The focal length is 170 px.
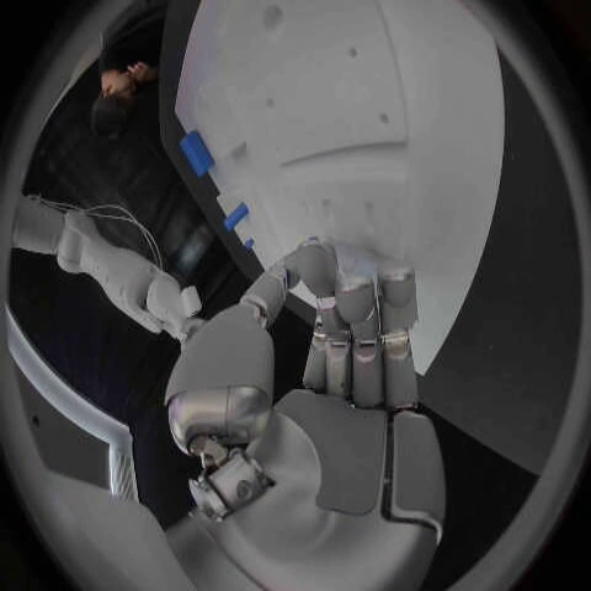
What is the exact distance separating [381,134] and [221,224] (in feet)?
1.724

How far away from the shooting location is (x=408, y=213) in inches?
3.72

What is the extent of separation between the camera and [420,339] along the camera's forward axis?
0.159 metres

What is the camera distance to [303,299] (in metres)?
0.366

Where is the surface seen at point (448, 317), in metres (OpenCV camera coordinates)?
(0.133, 0.016, 0.113)

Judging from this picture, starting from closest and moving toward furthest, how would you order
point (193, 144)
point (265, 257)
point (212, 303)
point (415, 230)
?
point (415, 230)
point (193, 144)
point (265, 257)
point (212, 303)

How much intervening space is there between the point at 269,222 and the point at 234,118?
0.119m

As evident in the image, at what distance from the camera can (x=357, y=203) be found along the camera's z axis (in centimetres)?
11.0

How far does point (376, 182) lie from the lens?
90 mm

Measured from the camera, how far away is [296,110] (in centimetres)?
8.9

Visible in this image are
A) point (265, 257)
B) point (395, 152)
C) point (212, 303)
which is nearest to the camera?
point (395, 152)

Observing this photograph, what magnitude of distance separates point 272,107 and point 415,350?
0.832 feet

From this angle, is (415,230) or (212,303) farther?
(212,303)

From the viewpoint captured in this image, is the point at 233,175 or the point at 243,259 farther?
the point at 243,259

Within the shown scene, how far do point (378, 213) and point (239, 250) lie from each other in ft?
1.582

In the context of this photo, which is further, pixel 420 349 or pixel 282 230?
pixel 282 230

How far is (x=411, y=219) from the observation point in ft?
0.312

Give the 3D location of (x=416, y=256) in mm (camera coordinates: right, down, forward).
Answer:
(90, -23, 108)

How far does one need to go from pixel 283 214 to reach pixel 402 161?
143mm

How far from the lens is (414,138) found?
63 millimetres

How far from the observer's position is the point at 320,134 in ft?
0.302

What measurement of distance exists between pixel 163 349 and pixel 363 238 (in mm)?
1624

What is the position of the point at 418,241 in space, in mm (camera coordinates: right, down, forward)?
(86, -31, 101)
